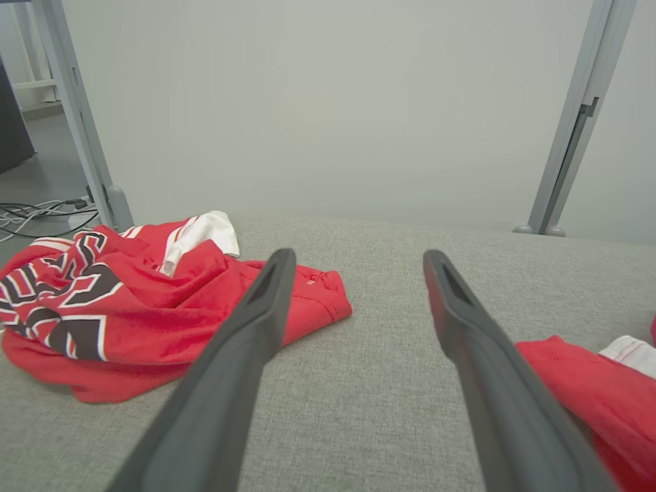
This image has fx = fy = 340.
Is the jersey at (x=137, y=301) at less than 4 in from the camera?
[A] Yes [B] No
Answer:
B
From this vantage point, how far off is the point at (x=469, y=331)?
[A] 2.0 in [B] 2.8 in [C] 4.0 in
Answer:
B
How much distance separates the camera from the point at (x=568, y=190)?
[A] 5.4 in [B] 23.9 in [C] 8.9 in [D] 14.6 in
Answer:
B
